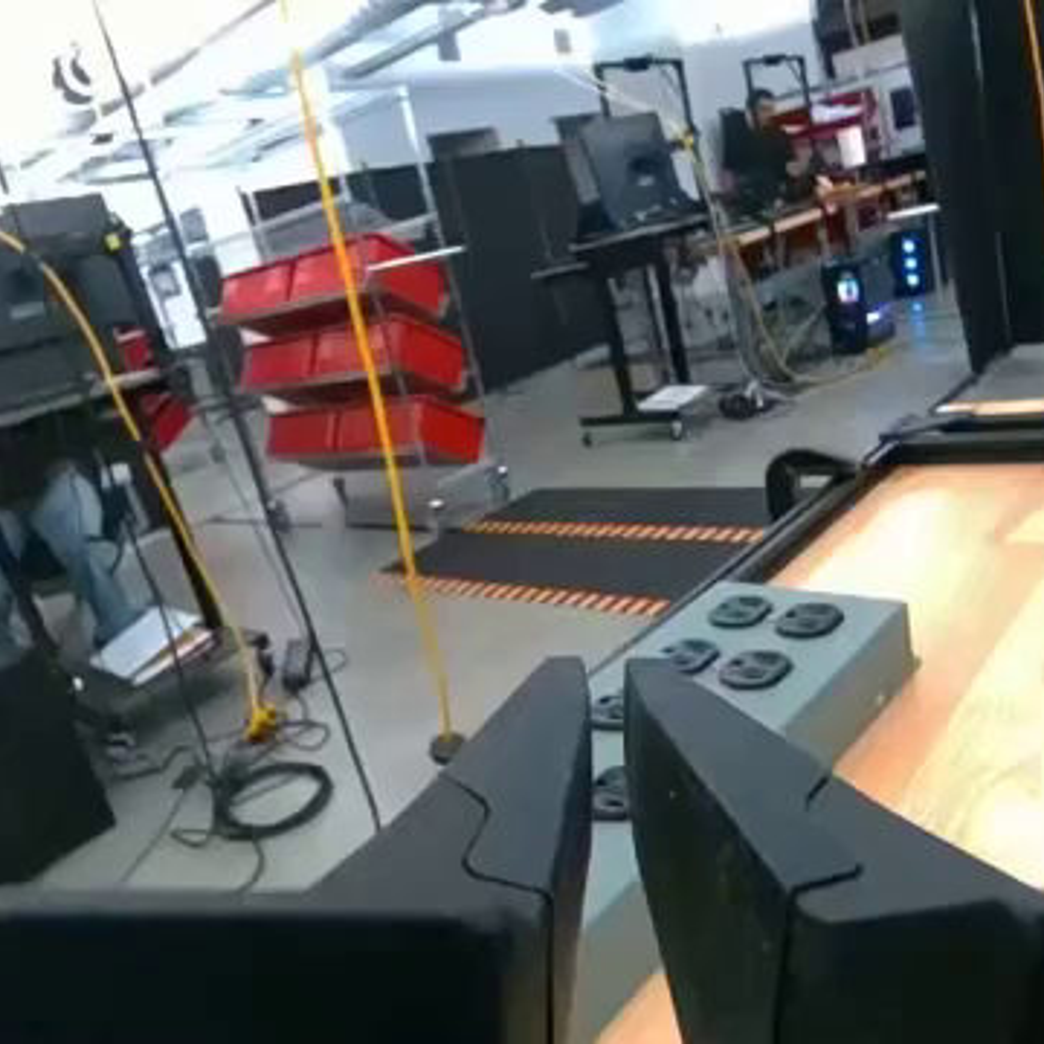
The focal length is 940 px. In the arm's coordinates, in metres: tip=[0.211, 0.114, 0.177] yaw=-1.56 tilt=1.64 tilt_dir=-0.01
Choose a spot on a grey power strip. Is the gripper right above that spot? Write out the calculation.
Grey power strip: at (851, 665)
Spot straight below the gripper: below the image
Error right in the image ~ 0.093 m
Error up in the image ~ 0.287 m
Image right, in the arm's axes = (cos(yaw), sin(yaw)) = (cos(-1.56), sin(-1.56)) = (0.011, -1.000)
Image up, in the arm's axes = (-sin(yaw), cos(yaw)) = (1.000, 0.011)
Move = error right * image right + error up * image up = 0.093 * (0.011, -1.000) + 0.287 * (1.000, 0.011) = (0.288, -0.090) m
Goal = tip + move = (0.211, 0.114) + (0.288, -0.090) = (0.499, 0.024) m
Length of the move = sqrt(0.288**2 + (-0.090)**2) = 0.302 m
Lined up (within 0.02 m)? 0.302 >= 0.02, so no
